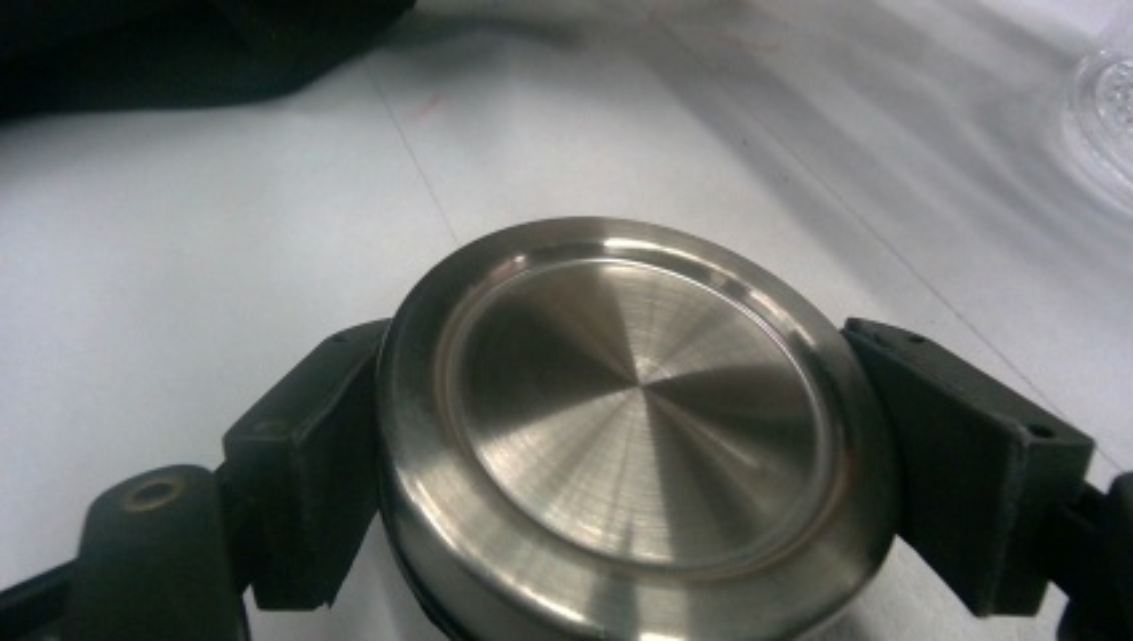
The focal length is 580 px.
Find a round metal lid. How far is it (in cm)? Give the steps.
Position in the image: (639, 490)
Edge pixels: (383, 428), (885, 428)
Size in pixels = 885 − 383 = 502 px
True size ≈ 6.4 cm
Depth = focal length × true size ÷ size in pixels = 580 × 6.4 ÷ 502 = 7.4 cm
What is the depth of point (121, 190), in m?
0.148
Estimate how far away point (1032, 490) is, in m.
0.062
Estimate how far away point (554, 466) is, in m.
0.069
